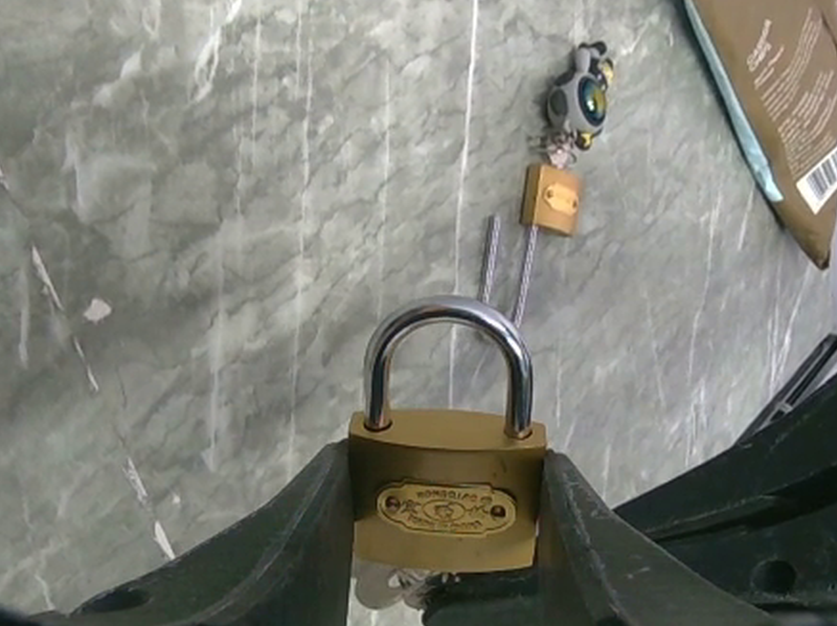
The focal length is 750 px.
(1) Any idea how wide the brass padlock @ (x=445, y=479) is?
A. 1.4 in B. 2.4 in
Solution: A
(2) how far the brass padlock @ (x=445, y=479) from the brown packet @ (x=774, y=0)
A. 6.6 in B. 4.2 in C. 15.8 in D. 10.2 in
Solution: C
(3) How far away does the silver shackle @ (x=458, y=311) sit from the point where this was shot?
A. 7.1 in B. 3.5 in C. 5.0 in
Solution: C
